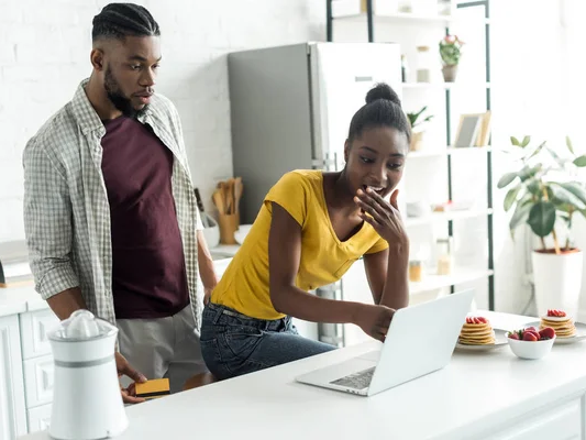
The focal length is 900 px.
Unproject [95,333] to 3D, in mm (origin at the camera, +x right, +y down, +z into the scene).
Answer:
(-361, 208, 1640)

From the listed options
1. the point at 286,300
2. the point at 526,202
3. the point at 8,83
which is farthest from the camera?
the point at 526,202

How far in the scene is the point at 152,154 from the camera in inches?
98.0

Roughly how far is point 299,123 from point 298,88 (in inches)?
6.2

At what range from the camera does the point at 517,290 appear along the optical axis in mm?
5949

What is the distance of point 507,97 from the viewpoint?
5803 millimetres

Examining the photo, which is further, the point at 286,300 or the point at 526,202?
the point at 526,202

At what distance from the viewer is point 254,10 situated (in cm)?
442

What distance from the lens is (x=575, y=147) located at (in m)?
5.90

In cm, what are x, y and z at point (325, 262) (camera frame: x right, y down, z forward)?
(8, 11, 227)

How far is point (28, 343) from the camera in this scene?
3090 millimetres

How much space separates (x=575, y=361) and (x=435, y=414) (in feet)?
1.64

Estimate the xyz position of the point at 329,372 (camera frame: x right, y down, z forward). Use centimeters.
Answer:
(8, 34, 203)

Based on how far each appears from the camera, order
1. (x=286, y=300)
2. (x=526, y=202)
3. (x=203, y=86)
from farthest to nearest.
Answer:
(x=526, y=202), (x=203, y=86), (x=286, y=300)

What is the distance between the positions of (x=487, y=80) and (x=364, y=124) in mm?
3311

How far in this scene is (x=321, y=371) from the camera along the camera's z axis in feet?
6.68

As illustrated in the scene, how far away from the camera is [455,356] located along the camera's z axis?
215cm

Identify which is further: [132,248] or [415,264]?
[415,264]

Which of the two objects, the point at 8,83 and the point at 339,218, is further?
the point at 8,83

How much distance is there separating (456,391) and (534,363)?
0.28 m

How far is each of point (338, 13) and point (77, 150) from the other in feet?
8.66

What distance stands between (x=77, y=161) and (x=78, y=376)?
82cm

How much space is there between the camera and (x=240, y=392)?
193cm
